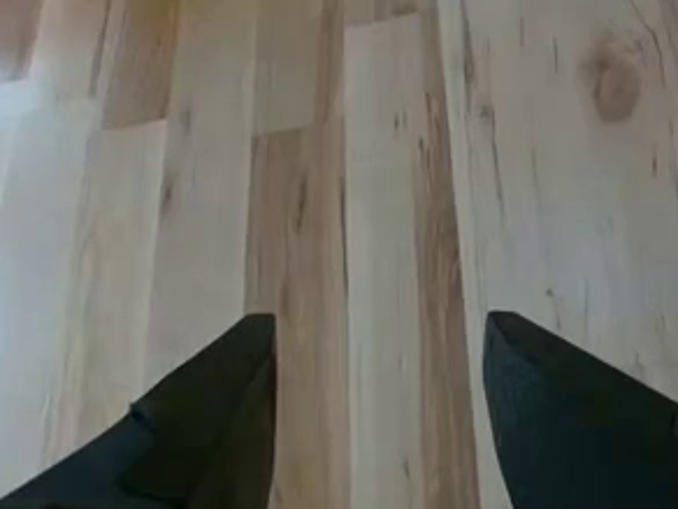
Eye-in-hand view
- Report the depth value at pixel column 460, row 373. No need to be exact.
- approximately 27 cm
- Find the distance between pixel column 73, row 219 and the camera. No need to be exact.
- approximately 36 cm
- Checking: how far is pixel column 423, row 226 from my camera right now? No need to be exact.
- approximately 30 cm
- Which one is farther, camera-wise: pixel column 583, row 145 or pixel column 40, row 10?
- pixel column 40, row 10
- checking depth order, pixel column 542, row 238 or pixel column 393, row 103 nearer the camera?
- pixel column 542, row 238
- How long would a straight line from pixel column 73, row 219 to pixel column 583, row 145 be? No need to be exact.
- approximately 23 cm
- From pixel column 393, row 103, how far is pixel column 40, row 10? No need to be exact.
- approximately 23 cm
